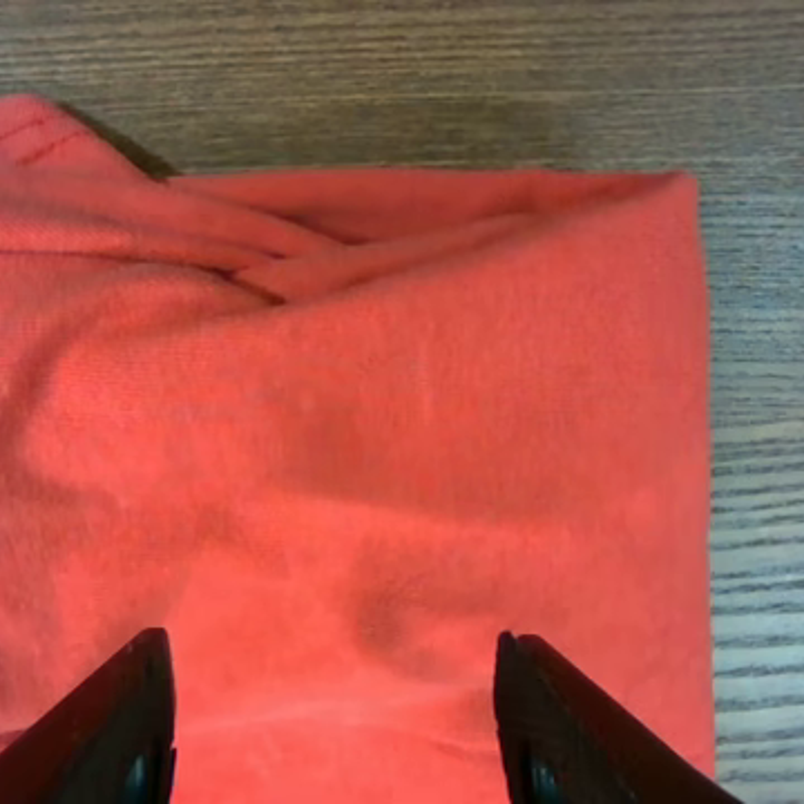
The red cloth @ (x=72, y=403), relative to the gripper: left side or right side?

left

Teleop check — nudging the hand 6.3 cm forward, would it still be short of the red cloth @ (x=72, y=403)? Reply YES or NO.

NO

